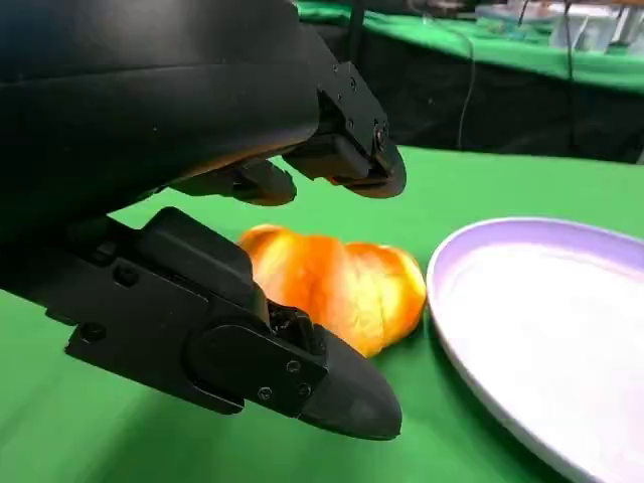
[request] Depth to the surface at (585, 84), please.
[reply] 74.2 centimetres.
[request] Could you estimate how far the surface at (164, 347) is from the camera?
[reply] 8.1 centimetres from the camera.
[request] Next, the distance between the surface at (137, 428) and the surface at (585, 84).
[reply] Straight line: 89.7 centimetres.
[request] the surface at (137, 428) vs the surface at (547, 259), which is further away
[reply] I think the surface at (547, 259).
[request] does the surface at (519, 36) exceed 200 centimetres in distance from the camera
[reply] no
